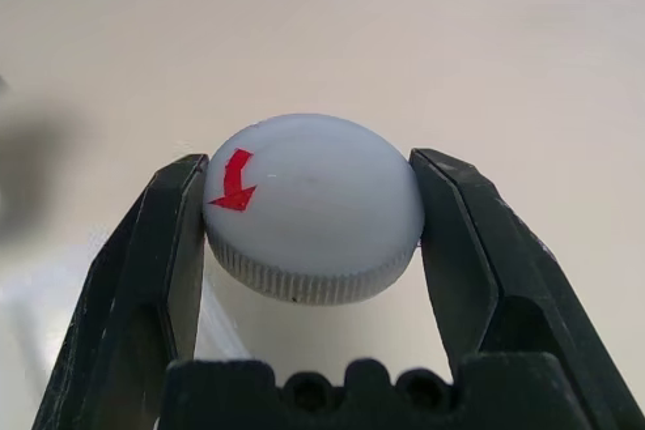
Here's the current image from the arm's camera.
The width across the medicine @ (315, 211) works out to 0.05 m.
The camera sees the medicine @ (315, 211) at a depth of 0.11 m.
